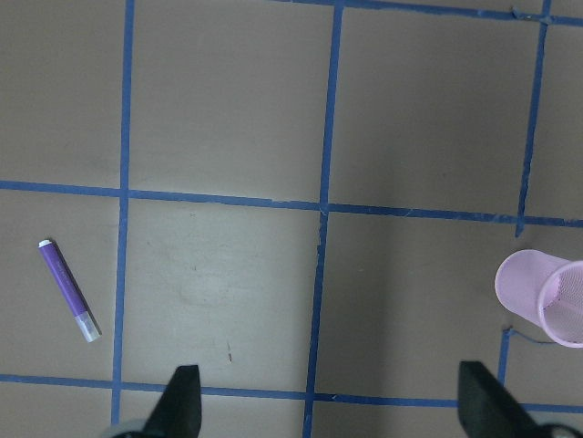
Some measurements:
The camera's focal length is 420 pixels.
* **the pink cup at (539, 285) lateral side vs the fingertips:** Right.
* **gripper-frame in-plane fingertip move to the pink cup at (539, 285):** 23.7 cm to the right, 3.9 cm down.
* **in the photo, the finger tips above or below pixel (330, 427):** Above.
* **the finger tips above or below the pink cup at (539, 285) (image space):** Below.
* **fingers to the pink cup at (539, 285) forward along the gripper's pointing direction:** 27.1 cm.
